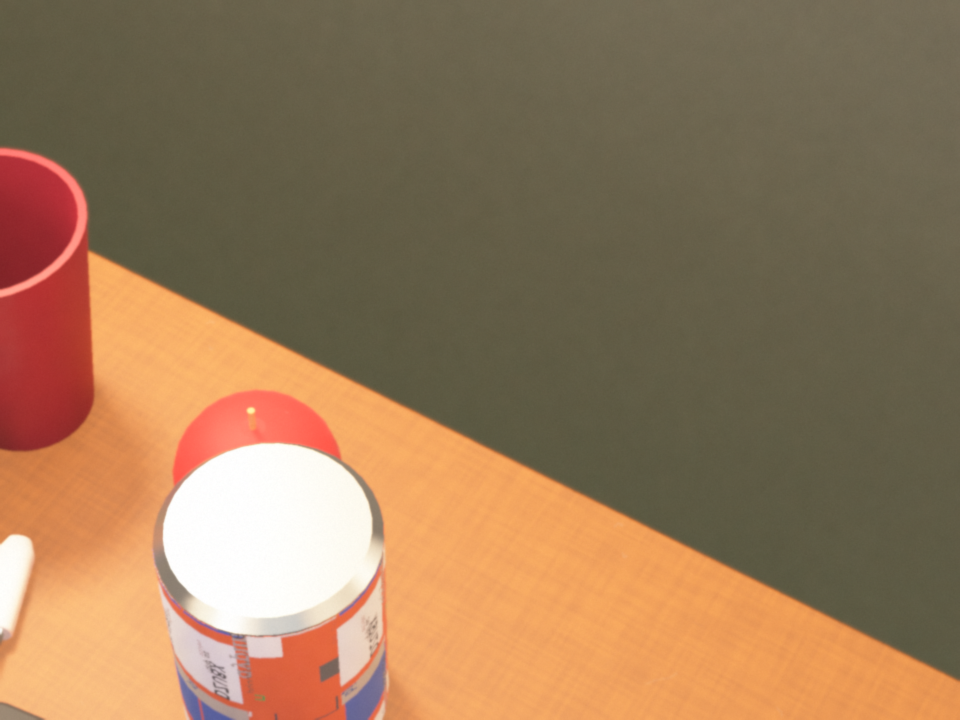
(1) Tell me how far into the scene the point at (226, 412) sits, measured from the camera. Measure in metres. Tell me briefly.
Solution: That's 0.682 m.
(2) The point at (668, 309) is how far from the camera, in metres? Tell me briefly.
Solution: Roughly 1.172 m.
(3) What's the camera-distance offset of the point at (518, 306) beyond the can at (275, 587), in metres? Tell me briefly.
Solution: Around 0.680 m, I think.
